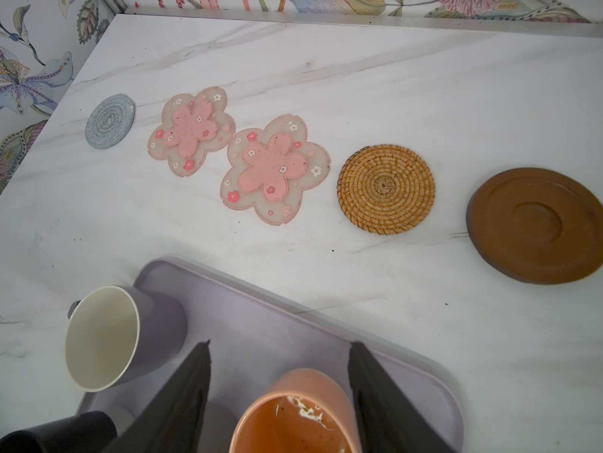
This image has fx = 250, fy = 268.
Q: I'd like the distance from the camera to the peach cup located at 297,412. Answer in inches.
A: 10.0
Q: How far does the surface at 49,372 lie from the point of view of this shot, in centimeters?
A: 32.0
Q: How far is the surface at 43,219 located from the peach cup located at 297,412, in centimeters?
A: 49.9
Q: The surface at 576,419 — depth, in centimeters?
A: 23.5
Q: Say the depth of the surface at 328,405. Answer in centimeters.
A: 18.3
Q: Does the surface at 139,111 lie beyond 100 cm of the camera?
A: no
